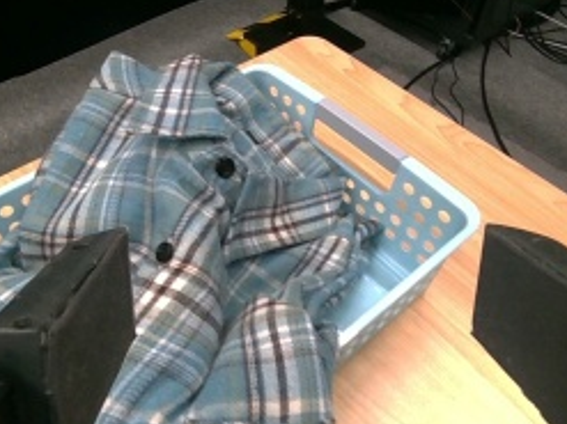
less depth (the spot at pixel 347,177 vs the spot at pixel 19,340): spot at pixel 19,340
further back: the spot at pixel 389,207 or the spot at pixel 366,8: spot at pixel 366,8
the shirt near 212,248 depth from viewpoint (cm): 25.1
